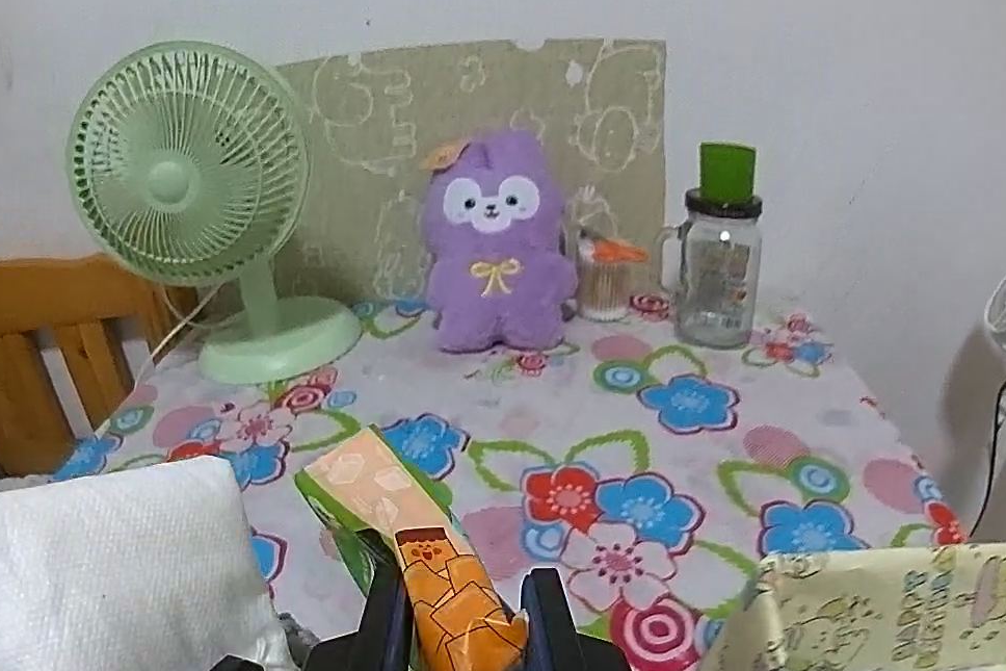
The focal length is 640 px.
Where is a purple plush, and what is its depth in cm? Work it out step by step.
Pixel: (495, 209)
Edges: (430, 247), (561, 237)
Size in the image = sqrt((561 - 430)^2 + (247 - 237)^2) = 131 px
Physical size ≈ 12.6 cm
Distance = focal length * physical size / size in the image = 640 * 12.6 / 131 = 61.6 cm
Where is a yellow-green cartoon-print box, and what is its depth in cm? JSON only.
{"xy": [898, 622], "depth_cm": 22.2}
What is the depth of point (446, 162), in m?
0.604
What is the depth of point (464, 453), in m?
0.469
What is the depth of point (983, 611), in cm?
21.3
